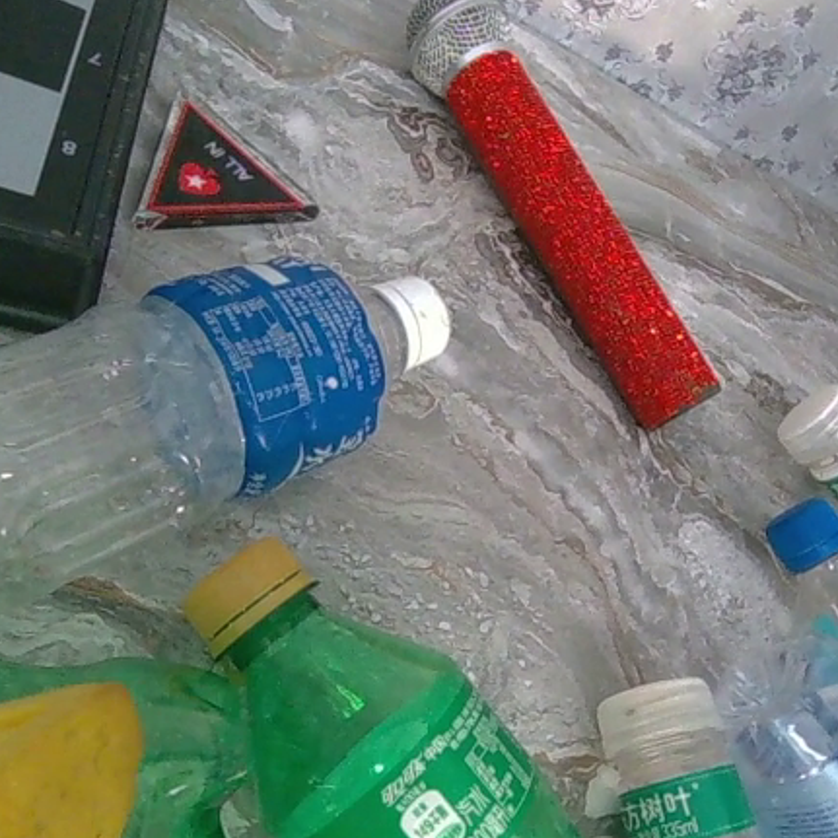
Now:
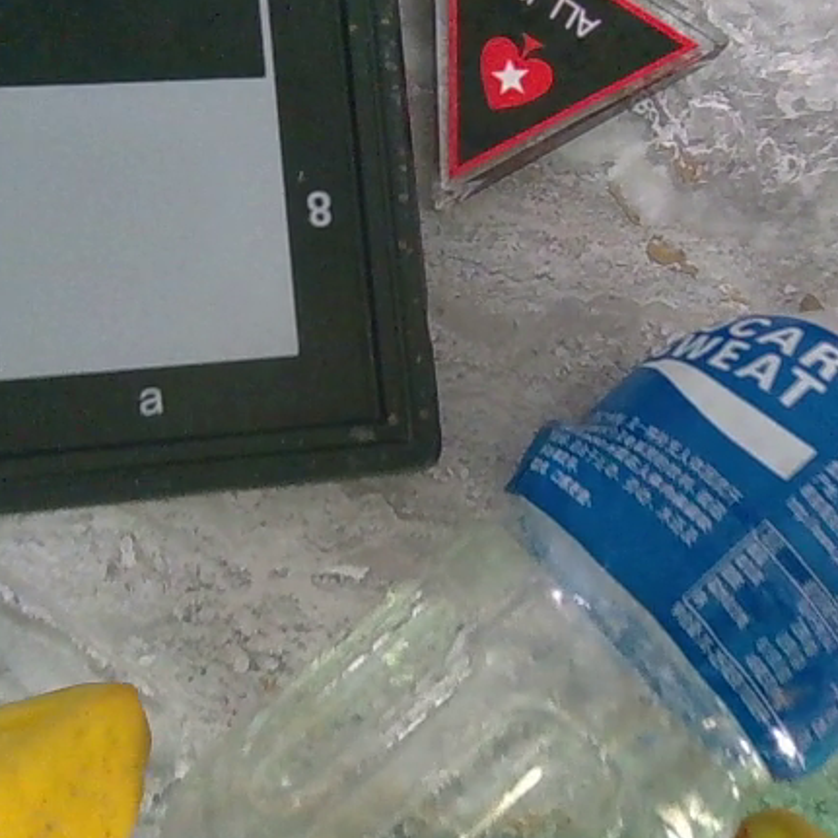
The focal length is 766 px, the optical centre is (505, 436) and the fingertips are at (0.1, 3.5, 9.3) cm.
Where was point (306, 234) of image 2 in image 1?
[57, 154]
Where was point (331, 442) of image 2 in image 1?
[37, 233]
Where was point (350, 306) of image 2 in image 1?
[71, 188]
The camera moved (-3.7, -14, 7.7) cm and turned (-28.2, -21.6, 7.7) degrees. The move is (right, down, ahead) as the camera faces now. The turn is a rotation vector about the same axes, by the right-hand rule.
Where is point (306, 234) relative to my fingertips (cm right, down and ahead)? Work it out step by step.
In image 1: (57, 154)
Lens distortion: small
Without the rotation = (57, 154) rotated by (28.2, 21.6, -7.7) degrees = (245, -249)
Parallax in y = -249 - 234 = -483 px
Pixels from centre = -249 - 436 = -685 px
Depth = (focal length * move down - pixels from centre * move ahead) / parallax = (766 * (-14) - (-685) * 7.7) / (-483) = (-10724 - (-5274.5)) / (-483) = -5449.5 / (-483) = 11.3 cm
Right of the camera = (x - centre x) * depth / focal length = (306 - 505) * 11.3 / 766 = -2.9 cm
Down from the camera = (y - centre y) * depth / focal length = (234 - 436) * 11.3 / 766 = -3.0 cm
Offset = (right, down, depth) - fingertips = (-2.9, -3.0, 11.3) - (0.1, 3.5, 9.3) = (-3.0, -6.5, 2.0) cm
Is that point where the fingertips would close? no
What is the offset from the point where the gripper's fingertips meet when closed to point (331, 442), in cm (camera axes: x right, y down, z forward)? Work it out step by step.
In image 1: (37, 233)
Lens distortion: small
Without the rotation = (37, 233) rotated by (28.2, 21.6, -7.7) degrees = (258, -134)
Parallax in y = -134 - 442 = -576 px
Pixels from centre = -134 - 436 = -570 px
Depth = (focal length * move down - pixels from centre * move ahead) / parallax = (766 * (-14) - (-570) * 7.7) / (-576) = (-10724 - (-4389)) / (-576) = -6335 / (-576) = 11.0 cm
Right of the camera = (x - centre x) * depth / focal length = (331 - 505) * 11.0 / 766 = -2.5 cm
Down from the camera = (y - centre y) * depth / focal length = (442 - 436) * 11.0 / 766 = 0.1 cm
Offset = (right, down, depth) - fingertips = (-2.5, 0.1, 11.0) - (0.1, 3.5, 9.3) = (-2.6, -3.4, 1.7) cm
Is that point where the fingertips would close? no
